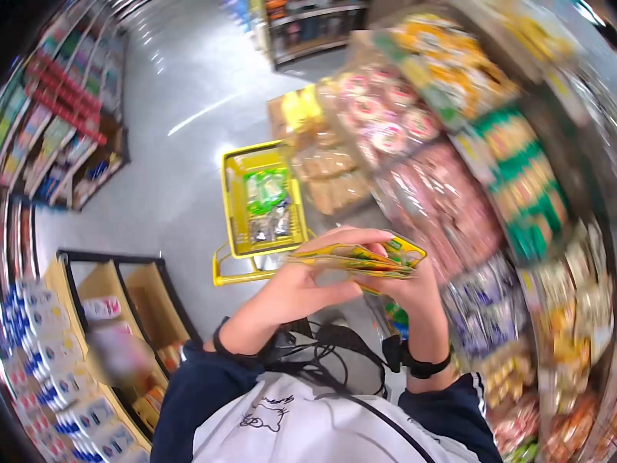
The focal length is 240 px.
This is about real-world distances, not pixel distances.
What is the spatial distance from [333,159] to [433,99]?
0.432m

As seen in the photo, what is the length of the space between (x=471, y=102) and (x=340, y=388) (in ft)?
2.099

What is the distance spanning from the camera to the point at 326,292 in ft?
0.583

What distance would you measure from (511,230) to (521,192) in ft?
0.281

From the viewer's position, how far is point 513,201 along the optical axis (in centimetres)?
37.0

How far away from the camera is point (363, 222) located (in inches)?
30.72

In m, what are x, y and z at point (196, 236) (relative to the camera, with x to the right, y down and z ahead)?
(-0.750, 0.028, 1.458)

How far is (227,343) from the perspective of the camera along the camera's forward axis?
25.2 cm

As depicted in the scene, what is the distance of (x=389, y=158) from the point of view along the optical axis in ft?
1.631

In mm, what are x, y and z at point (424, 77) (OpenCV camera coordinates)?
(222, -313, 359)

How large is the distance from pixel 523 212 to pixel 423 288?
0.373 metres

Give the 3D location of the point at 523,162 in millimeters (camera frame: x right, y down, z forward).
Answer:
(440, -153, 325)

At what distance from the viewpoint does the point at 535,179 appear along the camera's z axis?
316 mm

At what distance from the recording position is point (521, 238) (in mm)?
325

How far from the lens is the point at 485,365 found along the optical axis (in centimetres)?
49.0

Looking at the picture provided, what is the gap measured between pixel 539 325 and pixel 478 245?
245mm

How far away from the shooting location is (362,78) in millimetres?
533
